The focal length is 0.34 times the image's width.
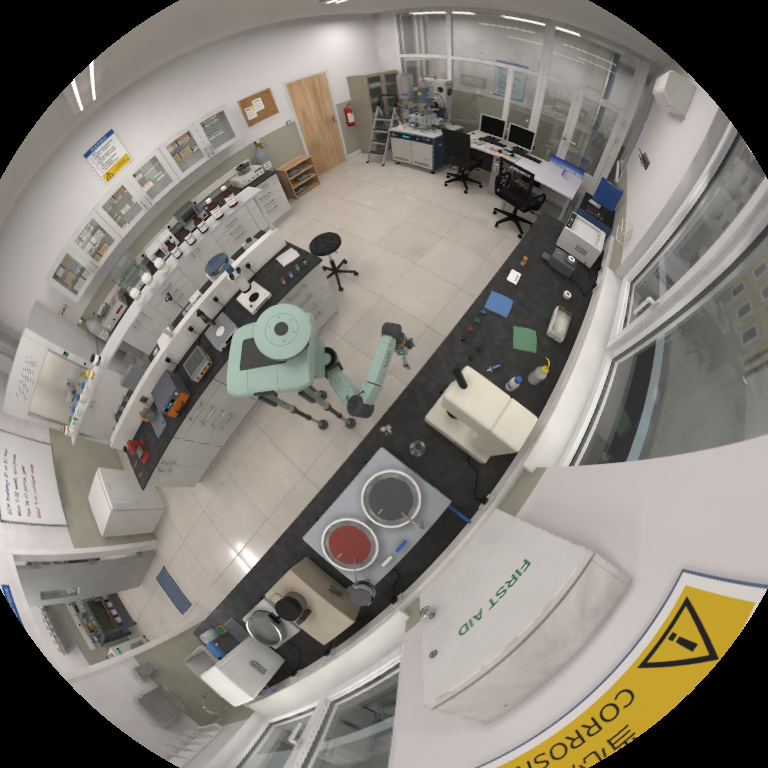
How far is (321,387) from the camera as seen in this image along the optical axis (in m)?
2.401

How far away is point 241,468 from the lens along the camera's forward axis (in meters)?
2.235

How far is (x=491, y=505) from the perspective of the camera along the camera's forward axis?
3.288ft

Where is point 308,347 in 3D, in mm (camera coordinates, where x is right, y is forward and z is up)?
(-330, 1106, 159)

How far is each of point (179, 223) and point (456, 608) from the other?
4.321 metres

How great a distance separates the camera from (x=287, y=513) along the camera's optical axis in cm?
207.1

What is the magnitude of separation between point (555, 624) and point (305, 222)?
4.284m

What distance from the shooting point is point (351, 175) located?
3.565 metres

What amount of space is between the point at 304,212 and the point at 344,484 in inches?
153.09

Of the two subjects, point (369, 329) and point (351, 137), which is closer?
point (369, 329)

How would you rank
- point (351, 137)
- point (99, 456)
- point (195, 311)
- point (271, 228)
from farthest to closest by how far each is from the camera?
point (351, 137), point (99, 456), point (271, 228), point (195, 311)

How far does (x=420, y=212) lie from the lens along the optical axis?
303.7cm

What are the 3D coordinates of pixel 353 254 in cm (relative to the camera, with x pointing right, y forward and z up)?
(-36.7, 288.1, 155.8)

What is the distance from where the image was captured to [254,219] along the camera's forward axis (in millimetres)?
2836

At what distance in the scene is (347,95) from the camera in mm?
2567

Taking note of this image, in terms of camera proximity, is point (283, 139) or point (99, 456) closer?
point (99, 456)

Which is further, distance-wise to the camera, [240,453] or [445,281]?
[445,281]

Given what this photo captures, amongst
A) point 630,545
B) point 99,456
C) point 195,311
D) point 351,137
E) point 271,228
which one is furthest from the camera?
point 351,137

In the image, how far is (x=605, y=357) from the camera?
1.006m

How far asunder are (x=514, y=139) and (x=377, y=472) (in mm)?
4564

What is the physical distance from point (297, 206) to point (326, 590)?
185.09 inches

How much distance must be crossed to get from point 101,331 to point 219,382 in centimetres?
274.3

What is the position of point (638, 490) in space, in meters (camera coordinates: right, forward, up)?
(0.523, 0.324, -0.219)
